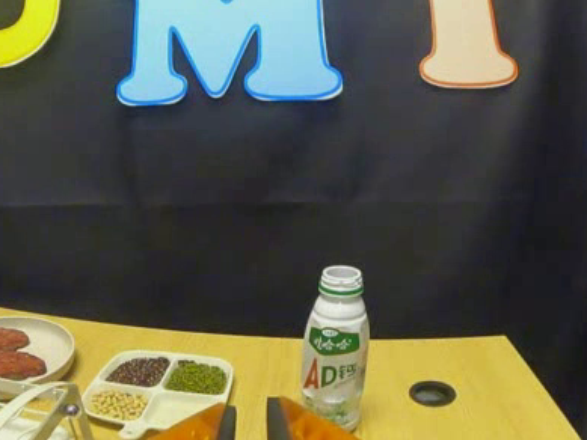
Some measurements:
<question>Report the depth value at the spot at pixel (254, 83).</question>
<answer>around 0.696 metres</answer>
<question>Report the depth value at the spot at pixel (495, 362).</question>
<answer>around 0.590 metres</answer>
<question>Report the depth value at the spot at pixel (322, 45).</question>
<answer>around 0.685 metres</answer>
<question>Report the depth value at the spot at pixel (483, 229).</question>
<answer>around 0.748 metres</answer>
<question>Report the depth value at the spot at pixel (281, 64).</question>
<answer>around 0.690 metres</answer>
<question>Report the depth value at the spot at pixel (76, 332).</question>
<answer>around 0.638 metres</answer>
